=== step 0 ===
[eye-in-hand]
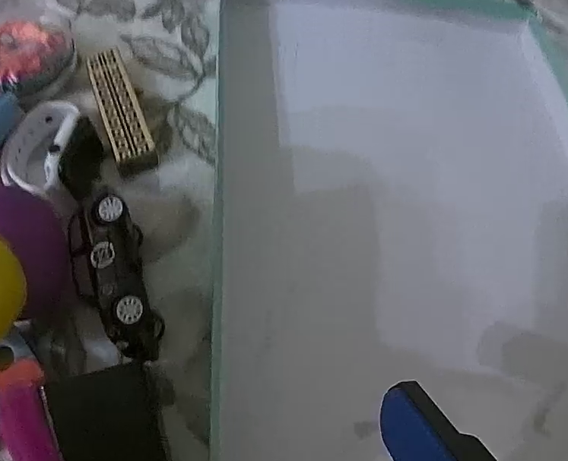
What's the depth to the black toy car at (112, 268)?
approx. 16.7cm

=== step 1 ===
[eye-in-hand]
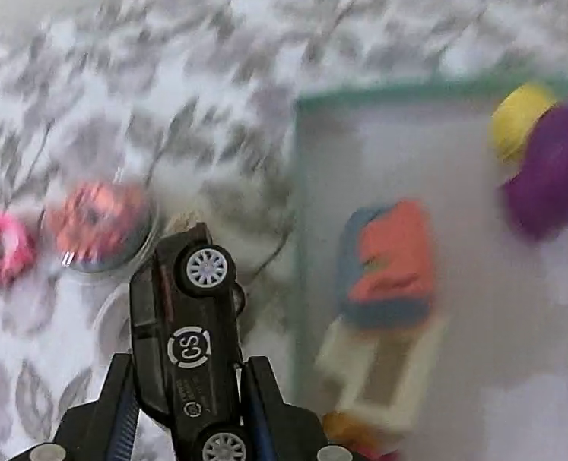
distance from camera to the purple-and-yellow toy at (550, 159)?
approx. 19.3cm

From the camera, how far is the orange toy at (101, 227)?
approx. 24.5cm

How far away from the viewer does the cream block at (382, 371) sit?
approx. 18.4cm

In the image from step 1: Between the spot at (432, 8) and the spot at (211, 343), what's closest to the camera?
the spot at (211, 343)

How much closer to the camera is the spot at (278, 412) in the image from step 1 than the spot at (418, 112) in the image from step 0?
16.4cm

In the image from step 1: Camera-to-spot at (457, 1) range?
approx. 32.3cm

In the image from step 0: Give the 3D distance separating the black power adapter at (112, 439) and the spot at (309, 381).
approx. 8.2cm

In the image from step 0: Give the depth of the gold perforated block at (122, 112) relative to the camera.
approx. 21.9cm

